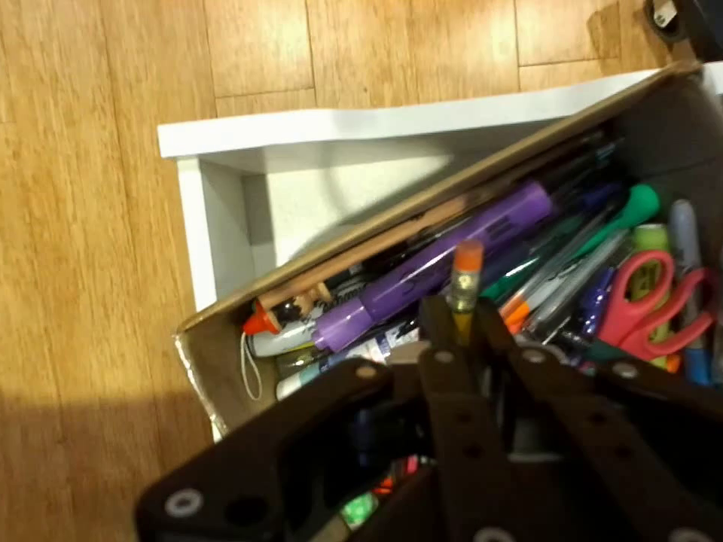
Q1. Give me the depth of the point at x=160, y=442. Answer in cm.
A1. 79.2 cm

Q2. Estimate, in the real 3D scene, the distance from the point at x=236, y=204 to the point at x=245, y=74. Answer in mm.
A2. 429 mm

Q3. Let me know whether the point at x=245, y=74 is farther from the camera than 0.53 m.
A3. yes

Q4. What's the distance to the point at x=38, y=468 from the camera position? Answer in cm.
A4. 79.9 cm

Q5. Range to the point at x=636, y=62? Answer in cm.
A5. 74.9 cm

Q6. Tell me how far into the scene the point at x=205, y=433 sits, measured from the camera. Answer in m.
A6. 0.791 m

